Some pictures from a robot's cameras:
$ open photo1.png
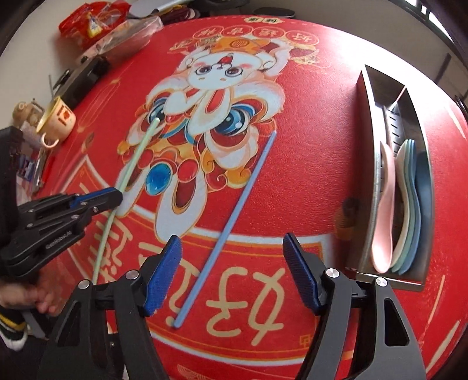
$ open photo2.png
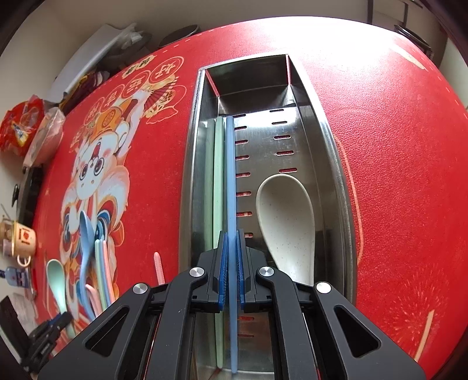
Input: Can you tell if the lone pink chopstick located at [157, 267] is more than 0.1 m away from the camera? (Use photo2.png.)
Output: yes
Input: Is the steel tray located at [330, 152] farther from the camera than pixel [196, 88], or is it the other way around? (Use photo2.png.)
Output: pixel [196, 88]
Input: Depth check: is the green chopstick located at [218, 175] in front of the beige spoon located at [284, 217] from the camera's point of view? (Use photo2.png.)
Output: no
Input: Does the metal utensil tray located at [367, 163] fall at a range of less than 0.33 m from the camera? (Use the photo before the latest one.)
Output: yes
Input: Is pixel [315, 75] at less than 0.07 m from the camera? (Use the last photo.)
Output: no
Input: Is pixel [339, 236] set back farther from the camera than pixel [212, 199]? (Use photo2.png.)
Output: no
